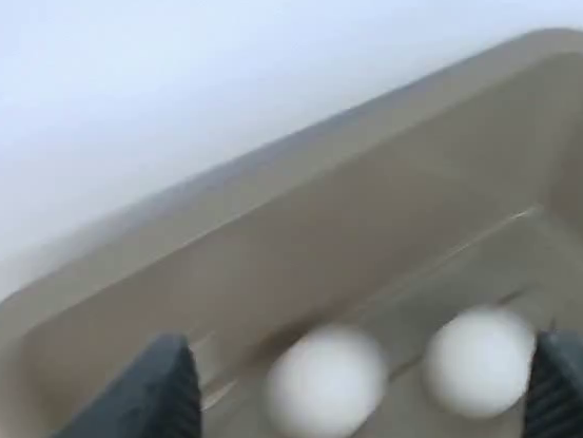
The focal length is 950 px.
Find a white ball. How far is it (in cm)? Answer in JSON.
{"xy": [329, 374], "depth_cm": 34.9}
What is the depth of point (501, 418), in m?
0.388
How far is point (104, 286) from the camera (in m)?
0.296
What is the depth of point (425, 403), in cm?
38.8
